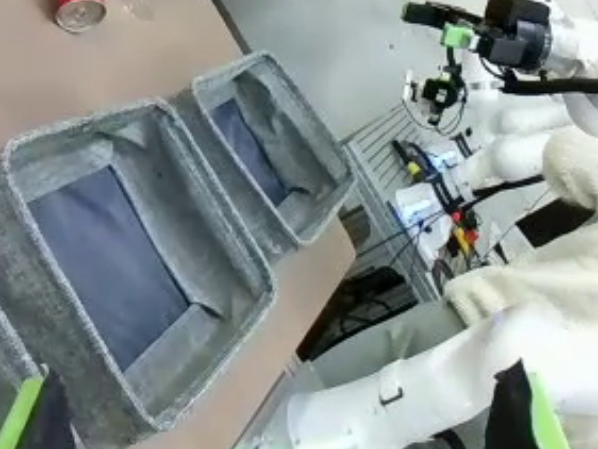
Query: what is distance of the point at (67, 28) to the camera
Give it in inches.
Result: 29.9 in.
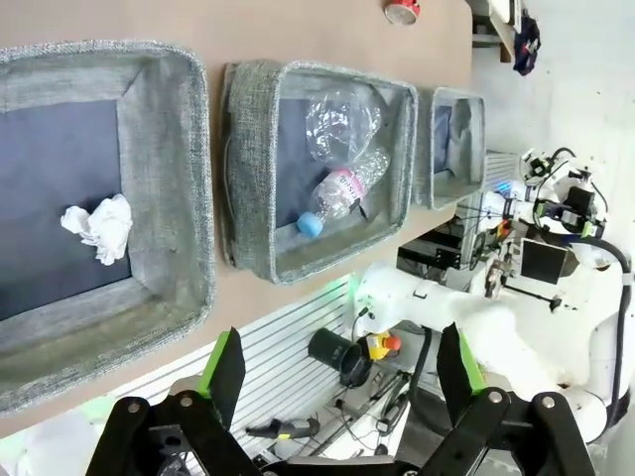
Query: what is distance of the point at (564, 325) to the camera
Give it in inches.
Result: 116.3 in.
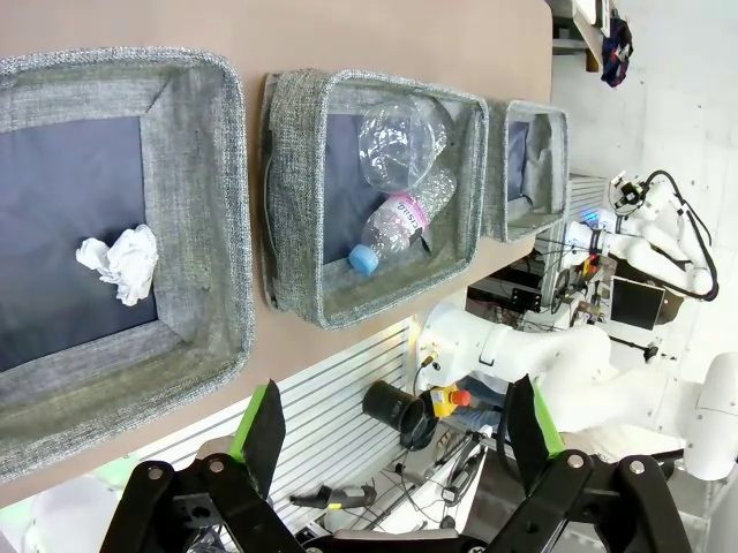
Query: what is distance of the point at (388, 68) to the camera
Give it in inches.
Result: 17.2 in.
